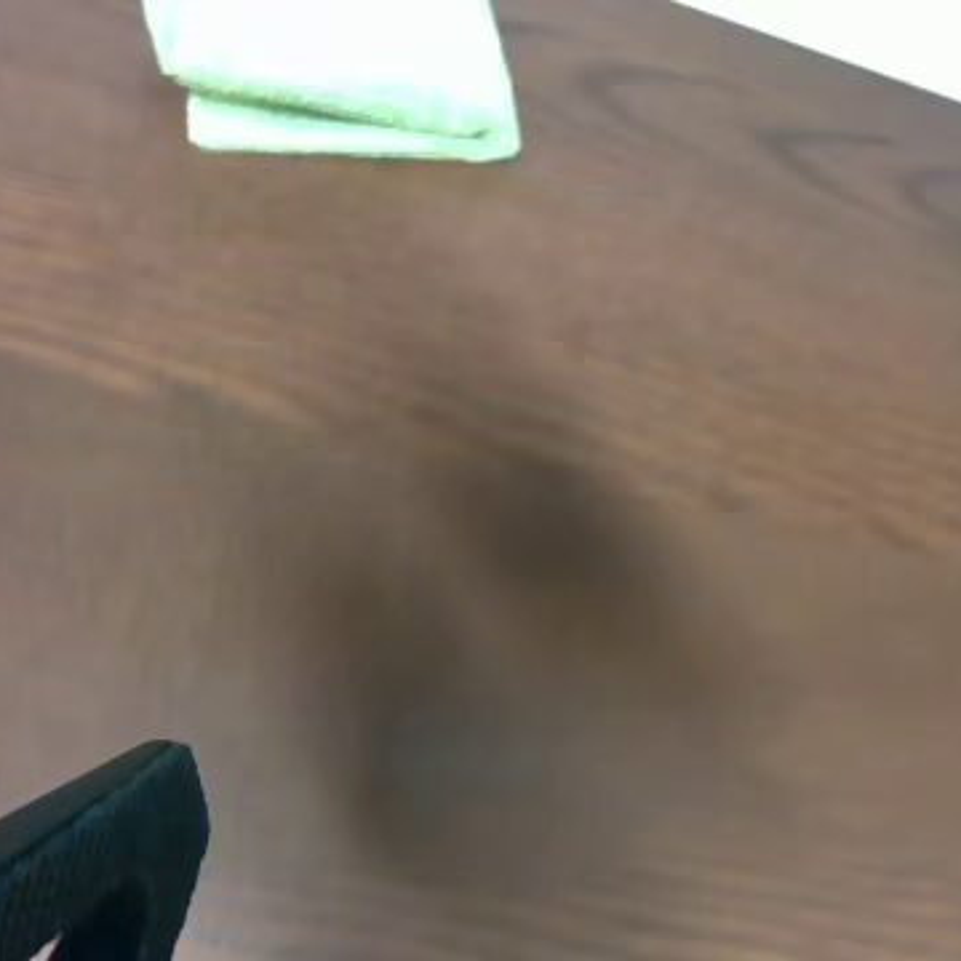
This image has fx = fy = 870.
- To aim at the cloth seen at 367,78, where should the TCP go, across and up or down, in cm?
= left 9.8 / up 6.4
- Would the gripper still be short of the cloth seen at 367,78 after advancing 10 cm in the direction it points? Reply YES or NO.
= YES
